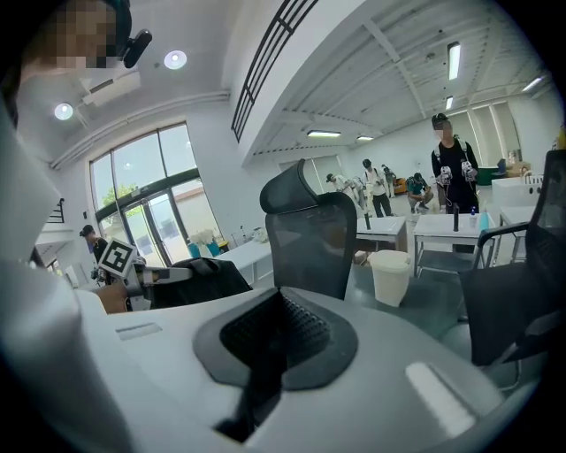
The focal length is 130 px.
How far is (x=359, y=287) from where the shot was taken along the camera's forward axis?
3.958 ft

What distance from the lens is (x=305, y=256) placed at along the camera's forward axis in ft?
1.61

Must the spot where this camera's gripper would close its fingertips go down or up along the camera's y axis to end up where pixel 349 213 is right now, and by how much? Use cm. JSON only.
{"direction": "up", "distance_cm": 7.5}

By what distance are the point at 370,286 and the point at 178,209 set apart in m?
4.43

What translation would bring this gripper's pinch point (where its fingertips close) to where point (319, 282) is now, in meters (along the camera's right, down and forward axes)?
(0.147, 0.160, 0.330)

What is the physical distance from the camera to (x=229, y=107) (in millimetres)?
3471

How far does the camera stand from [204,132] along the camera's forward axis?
3.26 m

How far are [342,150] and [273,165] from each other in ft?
12.31

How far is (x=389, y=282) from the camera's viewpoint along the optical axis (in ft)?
2.56

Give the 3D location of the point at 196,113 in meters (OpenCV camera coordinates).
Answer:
(-2.575, -3.363, 3.074)

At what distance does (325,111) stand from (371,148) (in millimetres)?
3628

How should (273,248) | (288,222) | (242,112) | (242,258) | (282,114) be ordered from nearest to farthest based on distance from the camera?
(288,222) → (273,248) → (242,258) → (282,114) → (242,112)

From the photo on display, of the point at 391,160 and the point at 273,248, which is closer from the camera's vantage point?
the point at 273,248

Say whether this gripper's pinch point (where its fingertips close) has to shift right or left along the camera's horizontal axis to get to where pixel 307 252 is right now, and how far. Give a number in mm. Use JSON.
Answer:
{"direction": "right", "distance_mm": 108}

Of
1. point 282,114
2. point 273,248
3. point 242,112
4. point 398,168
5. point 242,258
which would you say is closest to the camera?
point 273,248

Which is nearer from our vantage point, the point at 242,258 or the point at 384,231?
the point at 242,258

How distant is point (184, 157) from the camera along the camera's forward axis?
3.23 metres

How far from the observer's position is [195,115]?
306.0cm

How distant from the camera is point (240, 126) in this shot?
120.46 inches

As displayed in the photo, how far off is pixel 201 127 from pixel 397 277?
5.17 meters

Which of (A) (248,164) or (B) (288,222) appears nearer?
(B) (288,222)

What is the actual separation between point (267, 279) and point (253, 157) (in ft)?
12.43

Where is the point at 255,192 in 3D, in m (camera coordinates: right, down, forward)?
(-0.744, -0.893, 3.936)

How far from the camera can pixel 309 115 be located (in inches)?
92.66

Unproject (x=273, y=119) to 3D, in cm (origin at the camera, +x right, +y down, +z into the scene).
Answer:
(-10.3, -171.4, 192.9)

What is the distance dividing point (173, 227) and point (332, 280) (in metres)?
4.20

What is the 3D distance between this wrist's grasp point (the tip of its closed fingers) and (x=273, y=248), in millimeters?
609
